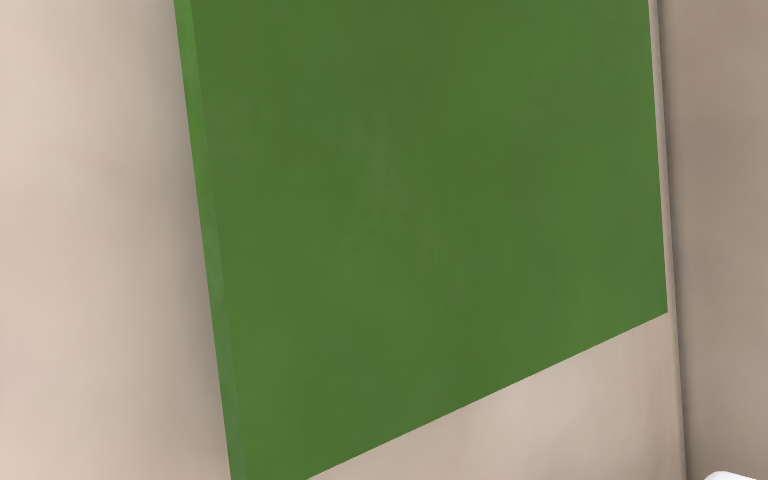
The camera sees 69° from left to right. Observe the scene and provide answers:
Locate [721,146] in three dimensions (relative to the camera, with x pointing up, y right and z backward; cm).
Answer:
(22.4, 80.9, -133.6)

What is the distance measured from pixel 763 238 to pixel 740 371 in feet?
1.091

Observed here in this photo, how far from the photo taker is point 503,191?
0.812m

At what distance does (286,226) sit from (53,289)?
23.4 centimetres

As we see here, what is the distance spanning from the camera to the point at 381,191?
0.663m

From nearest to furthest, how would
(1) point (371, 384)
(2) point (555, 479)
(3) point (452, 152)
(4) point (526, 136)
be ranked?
1. (1) point (371, 384)
2. (3) point (452, 152)
3. (4) point (526, 136)
4. (2) point (555, 479)

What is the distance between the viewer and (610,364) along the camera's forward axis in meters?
1.241

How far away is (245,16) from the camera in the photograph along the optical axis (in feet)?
1.813

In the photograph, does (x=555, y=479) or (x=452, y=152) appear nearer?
(x=452, y=152)

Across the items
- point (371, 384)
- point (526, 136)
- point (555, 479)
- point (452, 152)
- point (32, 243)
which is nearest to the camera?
point (32, 243)

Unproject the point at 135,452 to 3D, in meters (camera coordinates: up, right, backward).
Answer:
(-0.227, -0.266, -0.596)

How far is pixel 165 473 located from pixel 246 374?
0.581ft

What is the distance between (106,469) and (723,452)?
4.769 feet

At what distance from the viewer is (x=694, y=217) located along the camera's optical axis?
1401mm

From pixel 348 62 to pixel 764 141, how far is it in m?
1.107

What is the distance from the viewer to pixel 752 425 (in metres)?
1.356

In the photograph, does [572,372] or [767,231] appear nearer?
[572,372]

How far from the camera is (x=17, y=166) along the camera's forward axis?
1.739 ft

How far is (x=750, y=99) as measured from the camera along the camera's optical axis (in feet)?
4.197

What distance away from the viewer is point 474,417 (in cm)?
94.7

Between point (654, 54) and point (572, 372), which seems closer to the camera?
point (572, 372)

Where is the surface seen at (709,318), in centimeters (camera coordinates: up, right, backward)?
(-19.8, 81.9, -140.2)

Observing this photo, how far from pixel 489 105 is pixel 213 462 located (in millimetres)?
588
